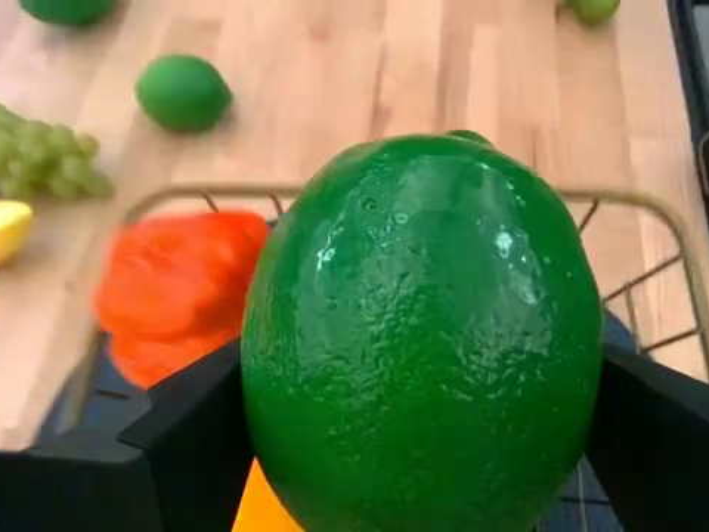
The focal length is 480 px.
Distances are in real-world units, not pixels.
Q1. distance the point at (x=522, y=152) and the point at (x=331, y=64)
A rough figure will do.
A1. 169 mm.

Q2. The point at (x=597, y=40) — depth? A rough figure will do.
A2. 383 mm.

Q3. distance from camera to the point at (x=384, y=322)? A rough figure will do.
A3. 70 mm.

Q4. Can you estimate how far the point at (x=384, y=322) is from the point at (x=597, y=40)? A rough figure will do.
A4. 415 mm.

